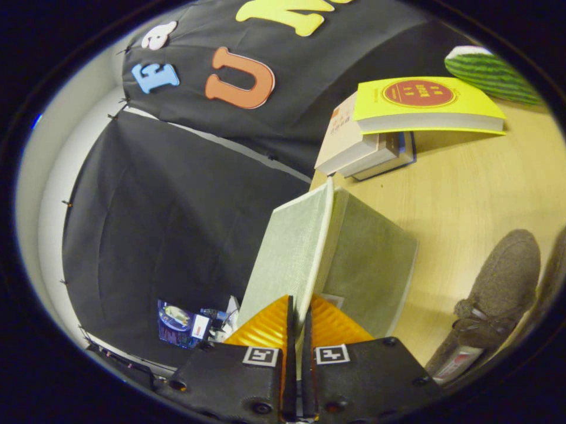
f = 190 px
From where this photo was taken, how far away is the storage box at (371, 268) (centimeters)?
18.0 cm
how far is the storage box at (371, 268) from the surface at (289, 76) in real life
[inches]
26.8 in
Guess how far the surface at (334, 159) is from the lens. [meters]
0.385 m
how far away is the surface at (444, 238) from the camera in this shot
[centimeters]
20.4 cm
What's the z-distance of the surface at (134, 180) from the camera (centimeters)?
91.6 cm
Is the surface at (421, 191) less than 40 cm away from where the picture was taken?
yes
